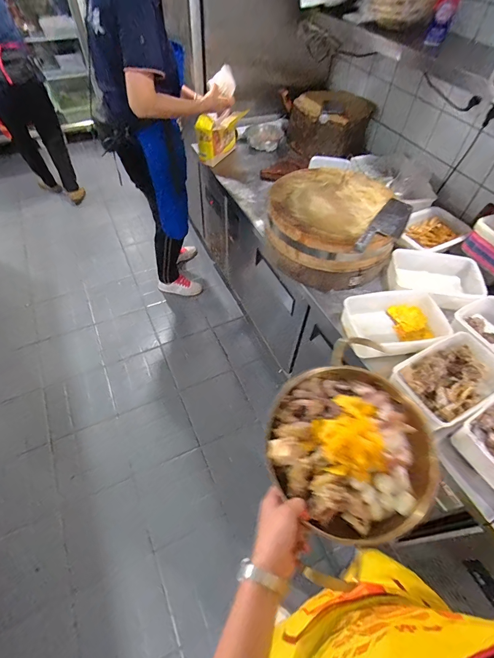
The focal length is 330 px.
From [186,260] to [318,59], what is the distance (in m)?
1.25

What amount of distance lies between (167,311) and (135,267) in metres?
0.39

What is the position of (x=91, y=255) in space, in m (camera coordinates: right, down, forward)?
(-0.999, -0.472, 2.111)

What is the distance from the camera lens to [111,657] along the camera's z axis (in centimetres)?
108.8

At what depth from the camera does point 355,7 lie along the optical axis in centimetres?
106.5

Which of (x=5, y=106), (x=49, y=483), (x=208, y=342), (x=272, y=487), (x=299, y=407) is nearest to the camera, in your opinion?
(x=272, y=487)

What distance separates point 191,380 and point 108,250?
1.08 metres

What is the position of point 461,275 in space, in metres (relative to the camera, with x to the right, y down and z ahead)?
(0.673, -0.168, 1.031)

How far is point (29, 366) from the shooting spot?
1716 mm

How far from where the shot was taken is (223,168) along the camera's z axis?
1577mm

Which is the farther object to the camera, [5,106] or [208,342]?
[5,106]

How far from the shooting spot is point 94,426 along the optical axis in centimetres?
151.4

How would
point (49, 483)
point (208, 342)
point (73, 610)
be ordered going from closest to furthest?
point (73, 610), point (49, 483), point (208, 342)

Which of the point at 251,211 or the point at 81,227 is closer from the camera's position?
the point at 251,211

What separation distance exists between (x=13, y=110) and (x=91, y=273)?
3.998 ft

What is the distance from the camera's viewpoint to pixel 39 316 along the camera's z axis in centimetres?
190.1

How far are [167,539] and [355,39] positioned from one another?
6.705 feet

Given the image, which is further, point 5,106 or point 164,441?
point 5,106

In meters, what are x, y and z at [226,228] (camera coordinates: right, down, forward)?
(-0.103, -0.492, 1.617)

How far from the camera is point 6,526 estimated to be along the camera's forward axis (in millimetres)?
1278

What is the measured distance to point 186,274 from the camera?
84.57 inches

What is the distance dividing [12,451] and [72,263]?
3.783 feet

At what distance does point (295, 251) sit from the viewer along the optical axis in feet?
3.28
